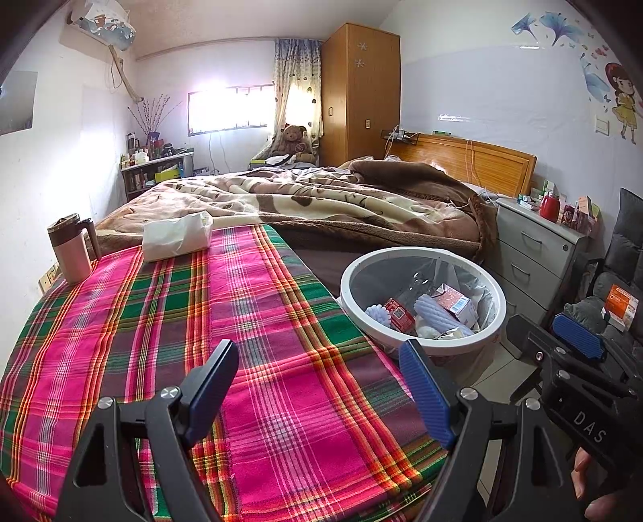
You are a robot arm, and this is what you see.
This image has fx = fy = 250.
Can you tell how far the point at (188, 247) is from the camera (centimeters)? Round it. 40 centimeters
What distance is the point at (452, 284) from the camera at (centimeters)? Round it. 39 centimeters
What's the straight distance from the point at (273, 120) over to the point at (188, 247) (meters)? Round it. 2.47 meters
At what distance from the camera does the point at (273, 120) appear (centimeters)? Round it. 225 centimeters
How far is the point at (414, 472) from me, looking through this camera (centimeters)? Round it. 13 centimeters
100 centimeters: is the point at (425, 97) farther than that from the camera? yep
